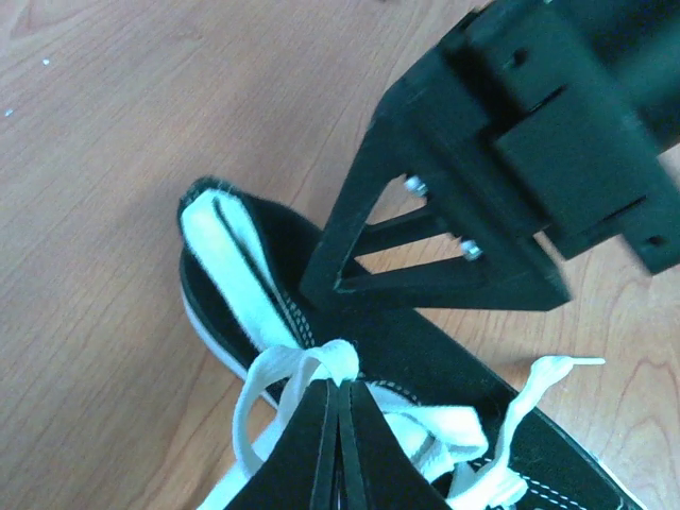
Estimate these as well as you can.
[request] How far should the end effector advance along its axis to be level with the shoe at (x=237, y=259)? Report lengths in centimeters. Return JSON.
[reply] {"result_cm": 5}
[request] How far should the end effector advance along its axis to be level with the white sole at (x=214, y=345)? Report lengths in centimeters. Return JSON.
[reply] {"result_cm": 5}
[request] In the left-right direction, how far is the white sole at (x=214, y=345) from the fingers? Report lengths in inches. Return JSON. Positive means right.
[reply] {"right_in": -2}
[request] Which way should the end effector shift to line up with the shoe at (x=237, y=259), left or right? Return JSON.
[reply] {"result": "left"}
